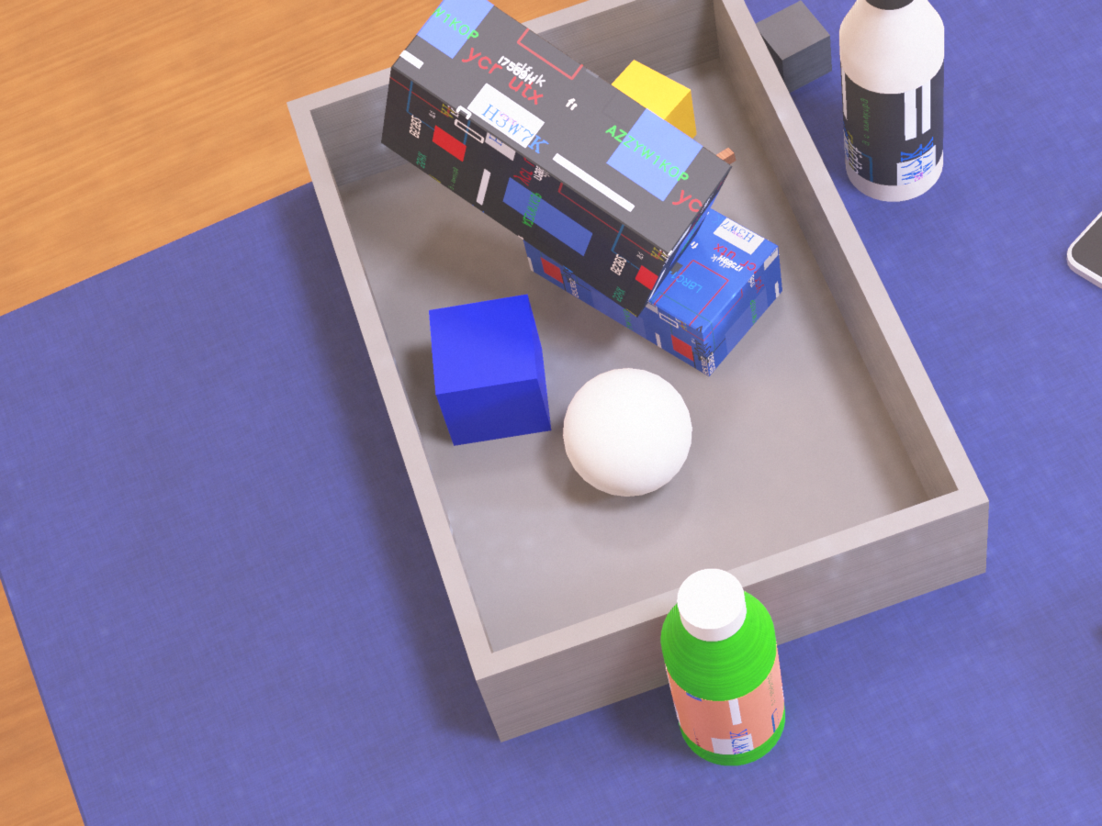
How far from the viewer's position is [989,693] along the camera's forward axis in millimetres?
1130

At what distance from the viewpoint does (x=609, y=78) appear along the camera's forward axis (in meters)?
1.342

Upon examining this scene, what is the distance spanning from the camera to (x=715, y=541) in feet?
3.910

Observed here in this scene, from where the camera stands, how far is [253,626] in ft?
3.960

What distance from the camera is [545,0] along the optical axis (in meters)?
2.278

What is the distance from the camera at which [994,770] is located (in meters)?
1.110

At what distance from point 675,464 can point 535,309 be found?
15.2 cm

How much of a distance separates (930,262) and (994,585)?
20.0 centimetres

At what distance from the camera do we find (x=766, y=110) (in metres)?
1.267

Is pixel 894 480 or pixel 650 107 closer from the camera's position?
pixel 894 480

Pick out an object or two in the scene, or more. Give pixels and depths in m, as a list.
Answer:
- box [549, 150]: 1.134 m
- bottle [724, 670]: 1.046 m

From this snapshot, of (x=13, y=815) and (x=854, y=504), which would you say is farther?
(x=13, y=815)

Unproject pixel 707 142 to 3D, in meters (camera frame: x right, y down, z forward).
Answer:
(0.090, -0.156, 1.326)

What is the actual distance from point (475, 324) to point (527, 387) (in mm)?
47

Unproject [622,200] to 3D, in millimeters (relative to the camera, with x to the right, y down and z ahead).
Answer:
(35, -105, 1131)

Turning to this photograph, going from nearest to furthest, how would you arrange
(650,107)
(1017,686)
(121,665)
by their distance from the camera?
(1017,686) < (121,665) < (650,107)

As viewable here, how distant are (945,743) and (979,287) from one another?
0.881 feet

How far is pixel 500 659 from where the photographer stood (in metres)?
1.094
